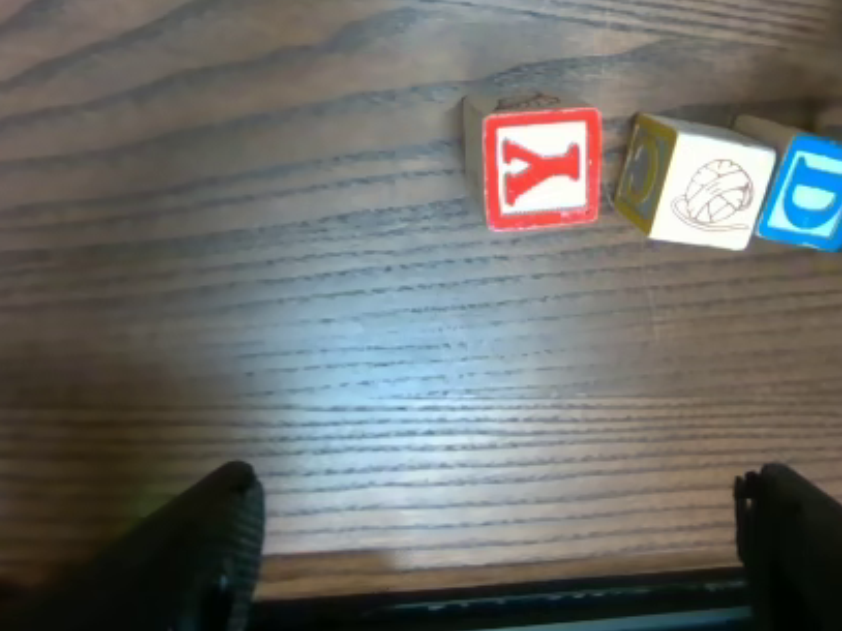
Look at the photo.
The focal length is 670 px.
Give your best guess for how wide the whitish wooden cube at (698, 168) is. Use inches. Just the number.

1.5

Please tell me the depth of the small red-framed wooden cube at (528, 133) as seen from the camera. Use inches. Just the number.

6.5

